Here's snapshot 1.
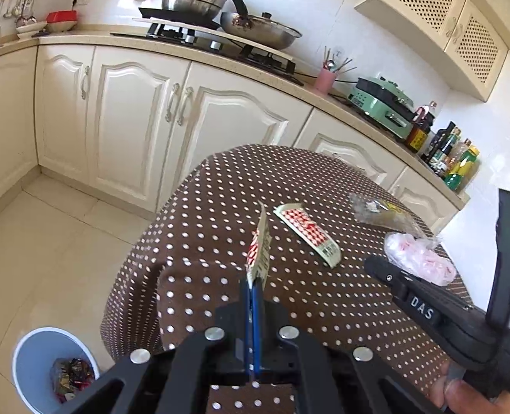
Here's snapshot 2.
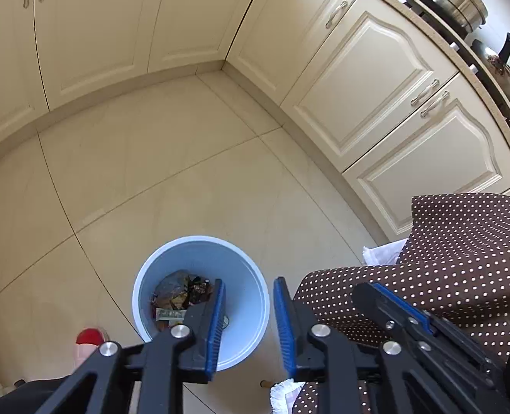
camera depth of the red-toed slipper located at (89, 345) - 40 centimeters
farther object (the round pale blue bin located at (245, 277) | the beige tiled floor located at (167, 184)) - The beige tiled floor
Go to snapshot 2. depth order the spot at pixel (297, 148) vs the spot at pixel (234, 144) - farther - The spot at pixel (297, 148)
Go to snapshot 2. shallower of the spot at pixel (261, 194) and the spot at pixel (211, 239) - The spot at pixel (211, 239)
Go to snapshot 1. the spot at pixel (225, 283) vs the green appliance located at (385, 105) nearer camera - The spot at pixel (225, 283)
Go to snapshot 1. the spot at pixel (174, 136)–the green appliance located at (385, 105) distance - 79 centimeters
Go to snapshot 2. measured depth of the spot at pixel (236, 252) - 44 centimeters
